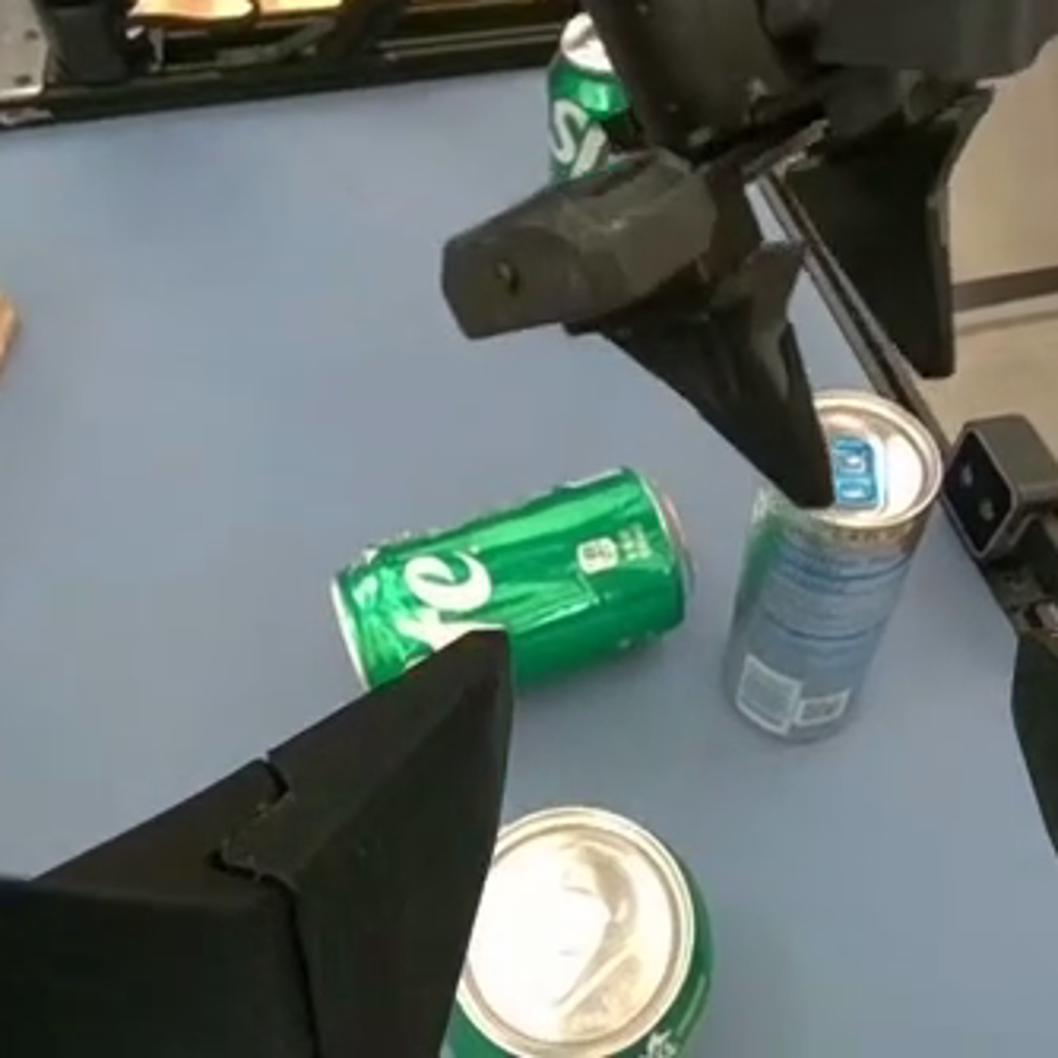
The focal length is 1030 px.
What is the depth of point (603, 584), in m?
0.365
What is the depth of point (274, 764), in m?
0.074
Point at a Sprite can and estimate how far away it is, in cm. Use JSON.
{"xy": [584, 90], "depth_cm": 45.5}
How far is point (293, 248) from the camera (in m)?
0.562
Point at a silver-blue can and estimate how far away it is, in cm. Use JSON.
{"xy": [825, 552], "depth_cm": 30.1}
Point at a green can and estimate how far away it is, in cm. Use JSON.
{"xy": [565, 571], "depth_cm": 36.1}
